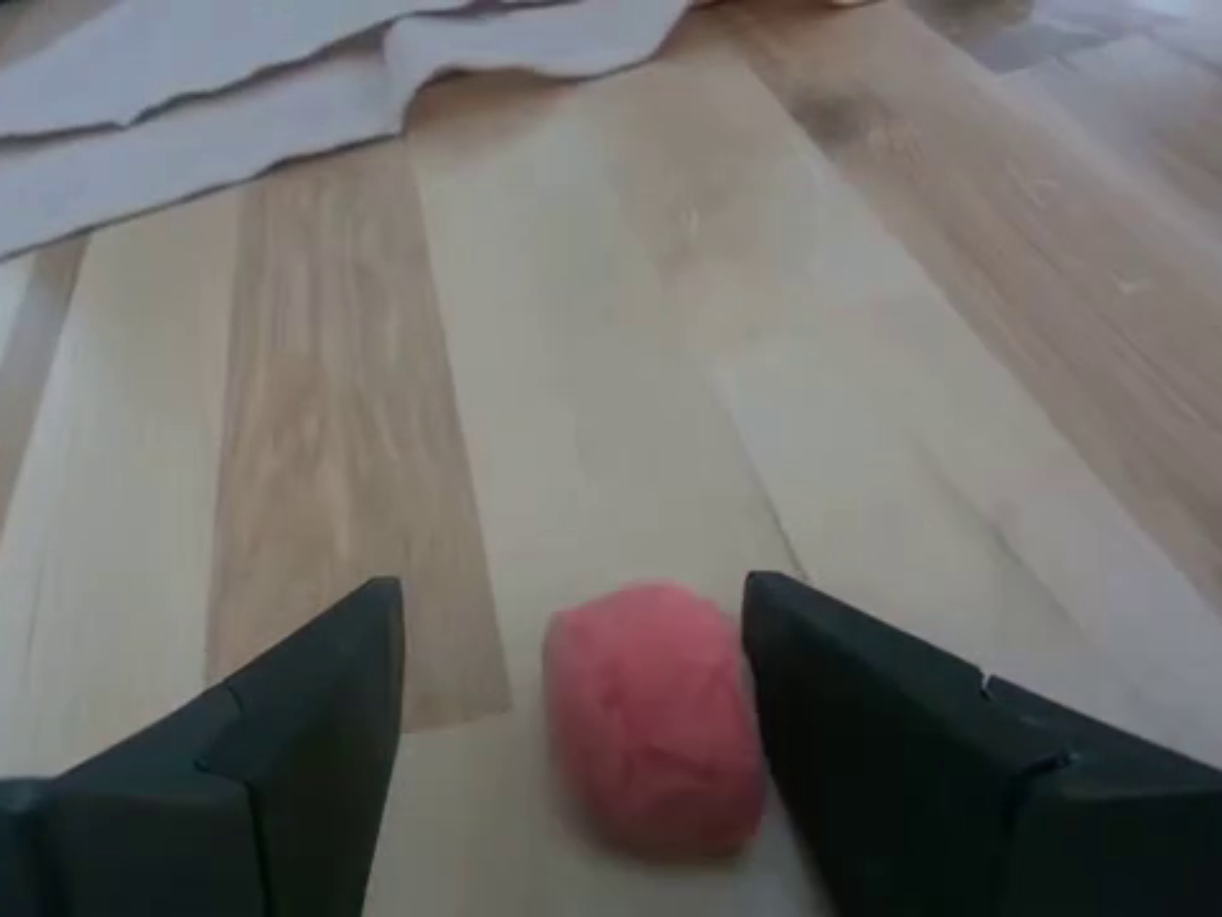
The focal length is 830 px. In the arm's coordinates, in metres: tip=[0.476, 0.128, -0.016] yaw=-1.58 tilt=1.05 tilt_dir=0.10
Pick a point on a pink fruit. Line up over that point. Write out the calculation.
Pink fruit: pixel (655, 714)
Spot straight below the gripper: (577, 601)
Error right in the image ≈ 0.008 m
Error up in the image ≈ -0.017 m
Image right, in the arm's axes = (cos(yaw), sin(yaw)) = (cos(-1.58), sin(-1.58)) = (-0.009, -1.000)
Image up, in the arm's axes = (-sin(yaw), cos(yaw)) = (1.000, -0.009)
Move = error right * image right + error up * image up = 0.008 * (-0.009, -1.000) + (-0.017) * (1.000, -0.009) = (-0.017, -0.008) m
New position = tip + move = (0.476, 0.128) + (-0.017, -0.008) = (0.459, 0.120) m
Distance to move = sqrt((-0.017)^2 + (-0.008)^2) = 0.019 m
Lined up before moving (within 0.02 m)? 0.019 < 0.02, so yes
